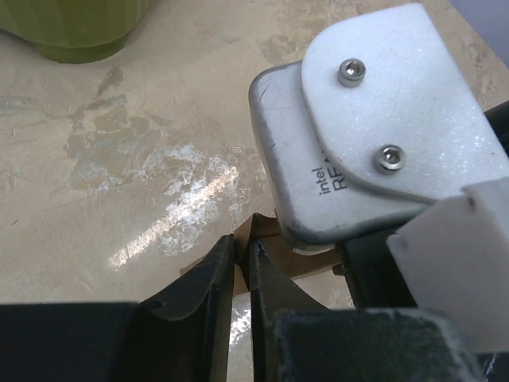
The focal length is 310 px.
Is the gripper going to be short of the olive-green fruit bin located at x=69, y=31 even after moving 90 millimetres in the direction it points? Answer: yes
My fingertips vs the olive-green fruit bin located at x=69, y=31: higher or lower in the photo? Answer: lower
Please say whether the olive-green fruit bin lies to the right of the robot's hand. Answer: no
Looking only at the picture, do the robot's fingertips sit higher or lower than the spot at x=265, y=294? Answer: higher
